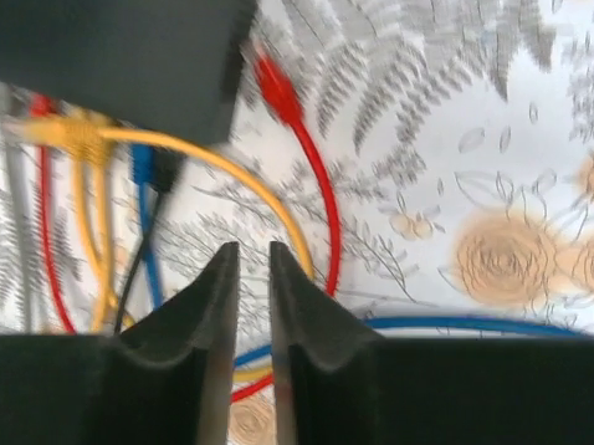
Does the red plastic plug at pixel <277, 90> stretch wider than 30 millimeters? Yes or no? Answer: No
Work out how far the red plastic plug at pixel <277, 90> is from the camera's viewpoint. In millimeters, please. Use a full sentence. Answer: The camera is separated from the red plastic plug at pixel <277, 90> by 236 millimeters.
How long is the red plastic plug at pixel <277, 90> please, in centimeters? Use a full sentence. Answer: End to end, the red plastic plug at pixel <277, 90> spans about 3.7 centimeters.
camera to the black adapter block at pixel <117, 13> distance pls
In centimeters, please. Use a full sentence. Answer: The distance between the lens and the black adapter block at pixel <117, 13> is 23.8 centimeters.
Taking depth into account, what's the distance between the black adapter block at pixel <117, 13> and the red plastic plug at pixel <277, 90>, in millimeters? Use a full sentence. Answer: A straight line from the black adapter block at pixel <117, 13> to the red plastic plug at pixel <277, 90> would be 87 millimeters long.
